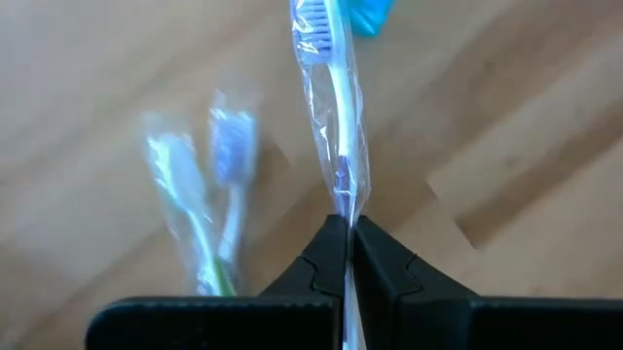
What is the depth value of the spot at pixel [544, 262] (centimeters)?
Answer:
Approx. 15.8 cm.
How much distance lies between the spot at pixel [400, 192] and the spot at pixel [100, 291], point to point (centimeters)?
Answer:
Approx. 14.8 cm.
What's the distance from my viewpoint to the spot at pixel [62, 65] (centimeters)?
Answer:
Approx. 14.5 cm.
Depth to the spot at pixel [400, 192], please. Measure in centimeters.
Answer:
Approx. 15.4 cm.
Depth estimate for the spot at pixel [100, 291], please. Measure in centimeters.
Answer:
Approx. 14.4 cm.
